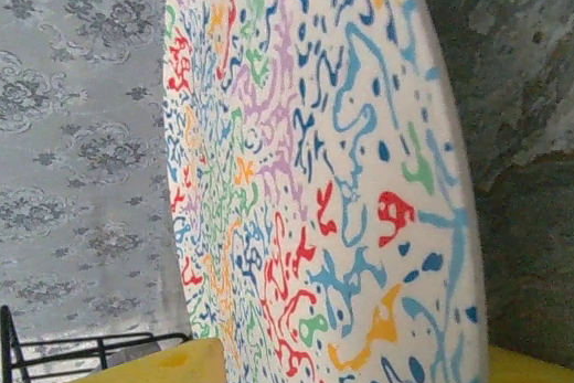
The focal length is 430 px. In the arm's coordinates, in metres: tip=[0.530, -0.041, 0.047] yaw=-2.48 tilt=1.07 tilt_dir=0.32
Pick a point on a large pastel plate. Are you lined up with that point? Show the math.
Large pastel plate: at (386, 241)
Where the gripper would land, going straight down: (422, 324)
Gap right in the image ~ 0.017 m (measured parallel to the ground, though from here the point appears left of the landing spot)
Gap up in the image ~ 0.028 m
Image right, in the arm's axes = (cos(yaw), sin(yaw)) = (cos(-2.48), sin(-2.48)) = (-0.789, -0.614)
Image up, in the arm's axes = (-sin(yaw), cos(yaw)) = (0.614, -0.789)
Move = gap right * image right + gap up * image up = 0.017 * (-0.789, -0.614) + 0.028 * (0.614, -0.789) = (0.004, -0.033) m
Goal = tip + move = (0.530, -0.041) + (0.004, -0.033) = (0.534, -0.074) m
Distance to move = sqrt(0.004**2 + (-0.033)**2) = 0.033 m
Lined up (within 0.02 m)? 0.033 >= 0.02, so no
